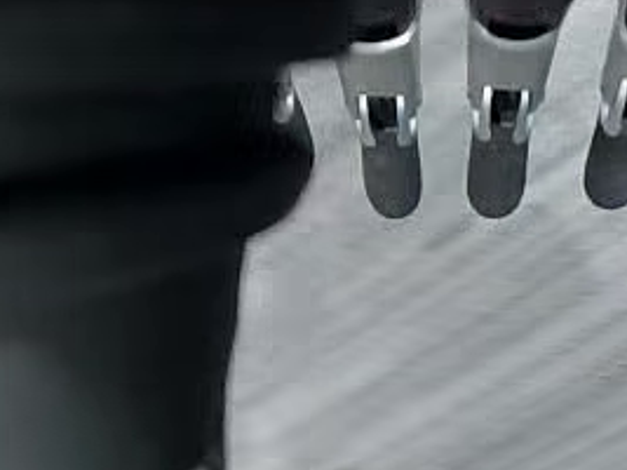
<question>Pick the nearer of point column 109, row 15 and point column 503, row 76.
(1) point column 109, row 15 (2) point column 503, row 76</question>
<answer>(1) point column 109, row 15</answer>
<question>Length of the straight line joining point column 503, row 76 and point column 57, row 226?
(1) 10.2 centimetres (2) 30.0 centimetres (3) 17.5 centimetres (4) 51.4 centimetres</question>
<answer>(1) 10.2 centimetres</answer>
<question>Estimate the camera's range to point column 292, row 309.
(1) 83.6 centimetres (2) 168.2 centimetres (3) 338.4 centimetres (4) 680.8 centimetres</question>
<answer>(1) 83.6 centimetres</answer>
